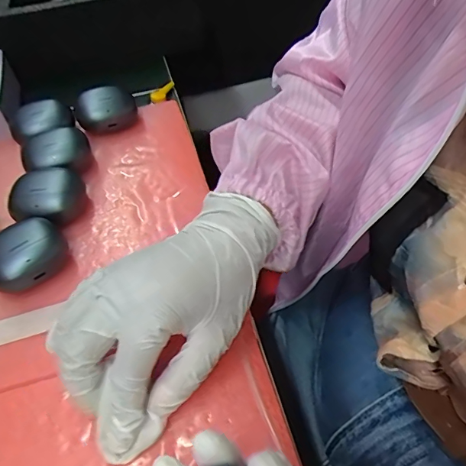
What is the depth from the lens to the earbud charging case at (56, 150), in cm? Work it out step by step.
Edges: (20, 152), (92, 153)
True size parallel to the image plane ≈ 6.2 cm
Size in the image = √((92 - 20)² + (153 - 152)²) = 72 px
Focal length ≈ 430 px
Depth = focal length · true size / size in the image = 430 · 6.2 / 72 = 37.0 cm
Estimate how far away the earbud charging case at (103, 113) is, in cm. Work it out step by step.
Edges: (75, 110), (137, 110)
True size parallel to the image plane ≈ 6.0 cm
Size in the image = 137 - 75 = 62 px
Depth = focal length · true size / size in the image = 430 · 6.0 / 62 = 41.6 cm
